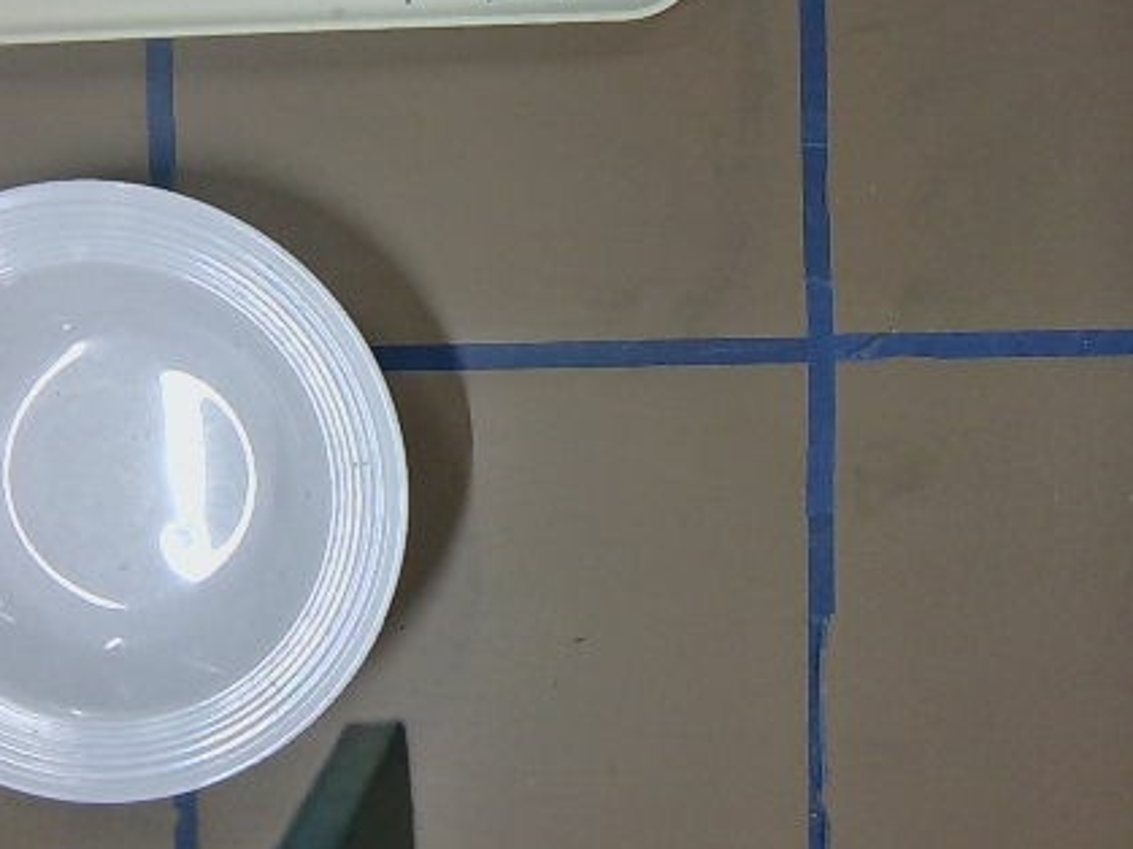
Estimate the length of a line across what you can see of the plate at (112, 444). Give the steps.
Real size ≈ 22.5 cm
Opposite edges: (114, 185), (114, 801)
Apparent size = 801 - 185 = 616 px
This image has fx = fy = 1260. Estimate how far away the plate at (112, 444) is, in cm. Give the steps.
Depth = focal length * real size / apparent size = 1260 * 22.5 / 616 = 46.0 cm
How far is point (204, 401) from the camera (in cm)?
47.1
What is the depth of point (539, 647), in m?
0.485
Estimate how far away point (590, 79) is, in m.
0.470
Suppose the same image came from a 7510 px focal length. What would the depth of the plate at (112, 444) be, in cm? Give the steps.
Depth = focal length * real size / apparent size = 7510 * 22.5 / 616 = 274.3 cm
